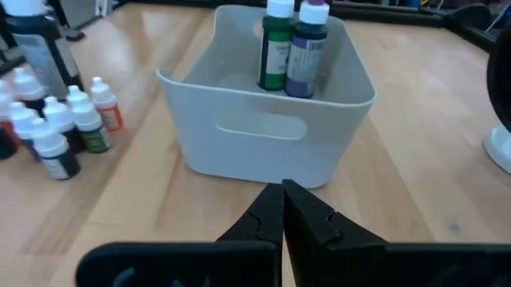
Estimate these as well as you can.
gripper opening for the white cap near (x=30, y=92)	0.7 inches
